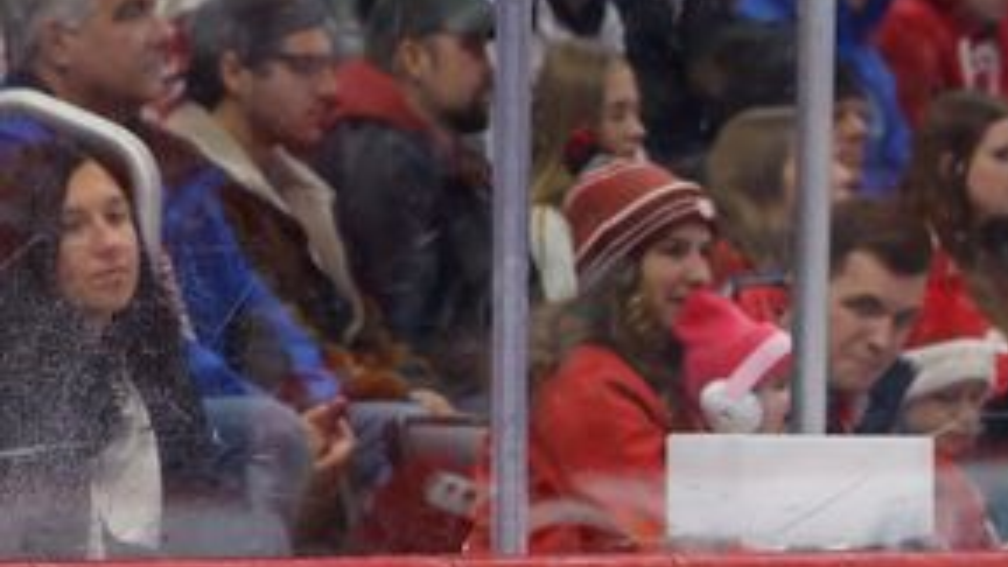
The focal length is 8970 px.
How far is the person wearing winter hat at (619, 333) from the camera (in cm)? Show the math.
Endpoints: (647, 160), (590, 552)
Physical size ≈ 37.3 cm
Size in pixels = √((647 - 590)² + (552 - 160)²) = 396 px
Depth = focal length × physical size / size in pixels = 8970 × 37.3 / 396 = 844.9 cm
